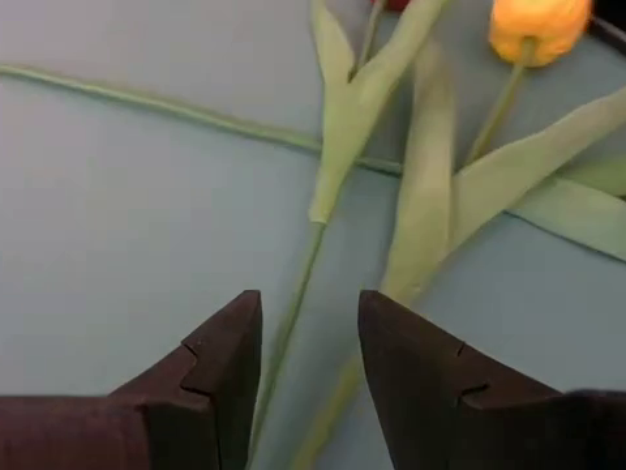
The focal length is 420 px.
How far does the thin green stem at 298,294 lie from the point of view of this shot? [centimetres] 12.5cm
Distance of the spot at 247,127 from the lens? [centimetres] 15.0cm
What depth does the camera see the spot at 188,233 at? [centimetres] 13.0cm
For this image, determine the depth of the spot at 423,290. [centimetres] 13.1cm
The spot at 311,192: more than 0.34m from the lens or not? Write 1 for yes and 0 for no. 0
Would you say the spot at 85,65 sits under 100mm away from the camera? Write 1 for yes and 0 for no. 0
